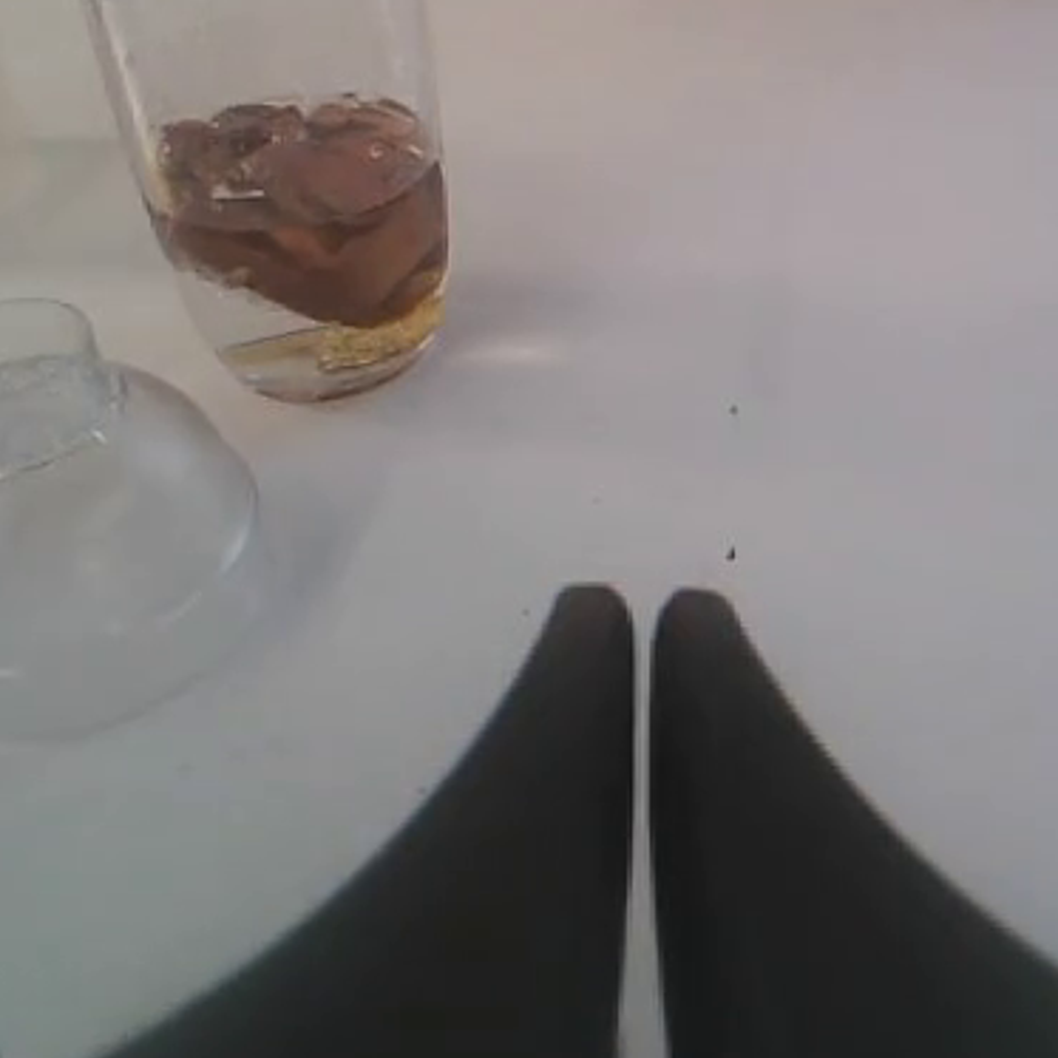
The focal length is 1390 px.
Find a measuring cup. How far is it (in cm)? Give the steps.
Pixel: (273, 89)
Opposite edges: (119, 118), (433, 70)
Span in pixels = sqrt((433 - 119)^2 + (118 - 70)^2) = 318 px
True span: about 8.1 cm
Distance from the camera = focal length * true span / span in pixels = 1390 * 8.1 / 318 = 35.4 cm
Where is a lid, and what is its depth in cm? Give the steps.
Pixel: (63, 517)
Opposite edges: (52, 737), (77, 309)
Span in pixels = sqrt((77 - 52)^2 + (737 - 309)^2) = 429 px
True span: about 9.9 cm
Distance from the camera = focal length * true span / span in pixels = 1390 * 9.9 / 429 = 32.1 cm
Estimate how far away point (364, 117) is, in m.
0.359
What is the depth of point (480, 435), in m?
0.398
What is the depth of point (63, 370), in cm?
32.0
